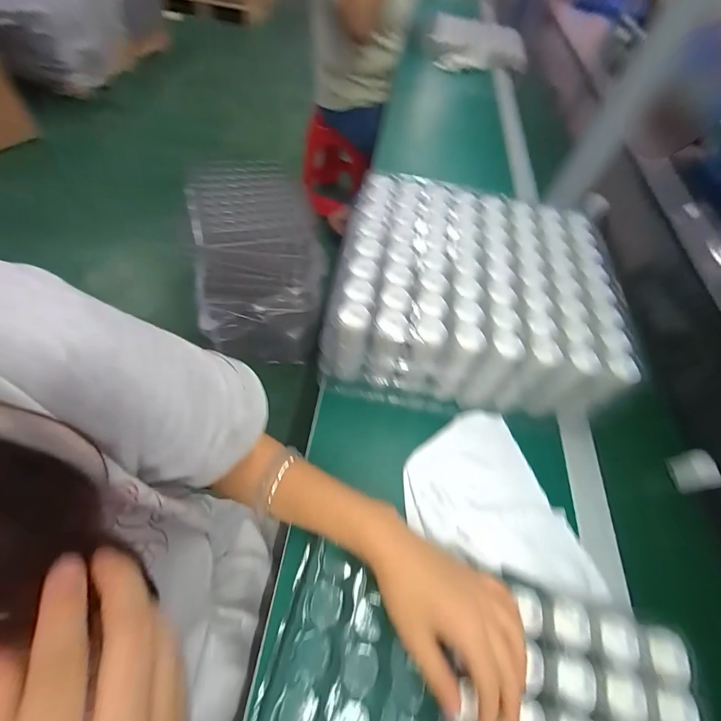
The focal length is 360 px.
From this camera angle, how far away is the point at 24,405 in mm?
144

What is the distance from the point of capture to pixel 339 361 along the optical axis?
16.29 inches

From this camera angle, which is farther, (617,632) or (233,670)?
(233,670)

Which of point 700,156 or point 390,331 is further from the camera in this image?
point 700,156

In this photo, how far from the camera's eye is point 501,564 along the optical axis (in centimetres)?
34.1

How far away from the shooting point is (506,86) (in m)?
1.150

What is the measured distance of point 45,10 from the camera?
1764 millimetres

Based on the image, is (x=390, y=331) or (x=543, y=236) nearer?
(x=390, y=331)

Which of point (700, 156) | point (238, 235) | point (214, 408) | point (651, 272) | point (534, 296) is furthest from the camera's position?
point (651, 272)

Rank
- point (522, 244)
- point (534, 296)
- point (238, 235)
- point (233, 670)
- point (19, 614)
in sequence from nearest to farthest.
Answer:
point (19, 614), point (233, 670), point (534, 296), point (522, 244), point (238, 235)

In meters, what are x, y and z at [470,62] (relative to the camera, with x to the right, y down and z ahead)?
(0.331, -0.892, 1.075)

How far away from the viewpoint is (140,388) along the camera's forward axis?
0.606 ft

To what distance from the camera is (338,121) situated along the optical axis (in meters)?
1.323

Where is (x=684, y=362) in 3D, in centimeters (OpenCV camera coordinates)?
(111.1, 0.6, 122.9)

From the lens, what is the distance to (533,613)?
0.990 feet

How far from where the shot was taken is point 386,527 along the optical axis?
0.292 metres

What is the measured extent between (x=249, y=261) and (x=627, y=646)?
3.235ft

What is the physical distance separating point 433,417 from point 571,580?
203 millimetres

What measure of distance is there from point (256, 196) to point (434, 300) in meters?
0.819

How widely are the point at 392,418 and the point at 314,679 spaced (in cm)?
25.6

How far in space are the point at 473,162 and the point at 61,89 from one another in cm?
229.4

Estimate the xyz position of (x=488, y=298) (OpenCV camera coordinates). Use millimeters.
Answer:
(146, -71, 406)

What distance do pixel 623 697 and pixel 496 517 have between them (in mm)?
150
